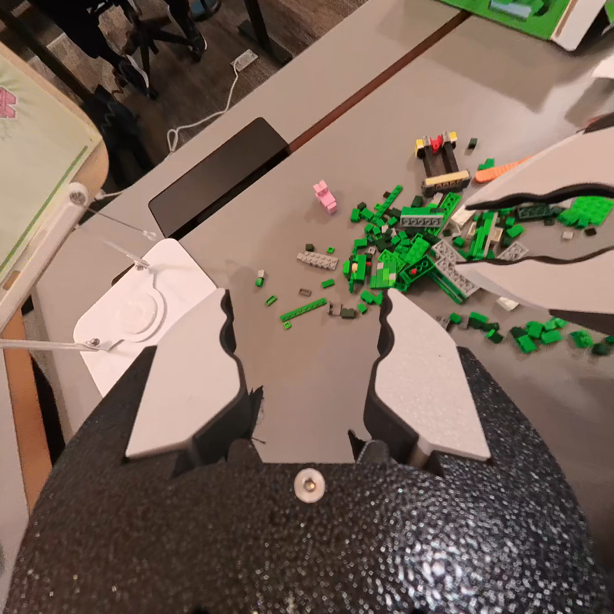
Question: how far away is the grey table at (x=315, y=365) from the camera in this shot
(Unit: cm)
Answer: 31.6

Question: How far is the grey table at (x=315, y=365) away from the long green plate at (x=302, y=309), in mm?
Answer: 74

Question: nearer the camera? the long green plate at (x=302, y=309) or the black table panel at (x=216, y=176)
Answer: long green plate

